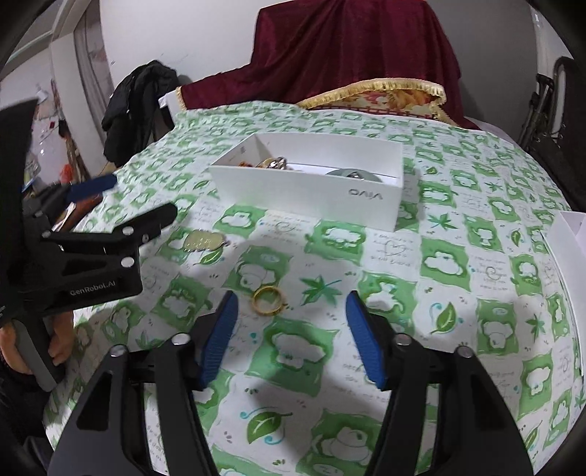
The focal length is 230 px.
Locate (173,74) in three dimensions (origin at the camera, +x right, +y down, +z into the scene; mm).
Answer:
(-543, -765, 724)

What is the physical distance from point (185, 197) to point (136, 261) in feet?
0.596

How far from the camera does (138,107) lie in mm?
724

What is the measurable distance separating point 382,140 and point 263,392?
24.2 cm

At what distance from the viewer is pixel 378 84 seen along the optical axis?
1.167 ft

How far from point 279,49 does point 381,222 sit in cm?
46.1

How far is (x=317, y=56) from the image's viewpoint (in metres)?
0.362

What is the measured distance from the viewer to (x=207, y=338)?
2.94 inches

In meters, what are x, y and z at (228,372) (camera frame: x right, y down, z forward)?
(-0.037, 0.079, 0.113)

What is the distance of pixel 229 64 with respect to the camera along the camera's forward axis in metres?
0.716

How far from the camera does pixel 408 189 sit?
211 millimetres

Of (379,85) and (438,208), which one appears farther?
(379,85)

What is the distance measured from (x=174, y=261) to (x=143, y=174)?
0.898ft

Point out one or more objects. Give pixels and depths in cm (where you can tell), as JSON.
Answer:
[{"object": "gold ring", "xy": [267, 300]}, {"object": "tablecloth", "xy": [457, 292], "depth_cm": 12.5}, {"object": "white box", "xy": [311, 190], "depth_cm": 18.1}]

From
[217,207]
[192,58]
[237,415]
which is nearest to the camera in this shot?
[237,415]

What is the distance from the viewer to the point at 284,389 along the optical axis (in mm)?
104

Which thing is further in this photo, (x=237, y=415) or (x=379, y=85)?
(x=379, y=85)

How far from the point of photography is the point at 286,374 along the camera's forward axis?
0.362 feet
